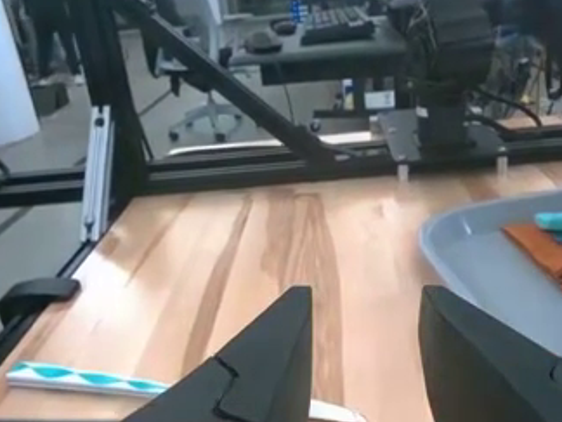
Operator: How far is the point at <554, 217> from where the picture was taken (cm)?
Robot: 44.4 centimeters.
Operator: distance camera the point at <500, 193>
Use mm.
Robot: 536 millimeters.
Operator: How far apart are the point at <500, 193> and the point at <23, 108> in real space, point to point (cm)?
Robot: 378.4 centimeters.
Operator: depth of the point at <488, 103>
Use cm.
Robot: 62.7 centimeters.
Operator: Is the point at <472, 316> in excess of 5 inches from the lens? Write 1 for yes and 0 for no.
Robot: 0
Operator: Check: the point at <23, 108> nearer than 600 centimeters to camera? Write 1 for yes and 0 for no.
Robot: 1
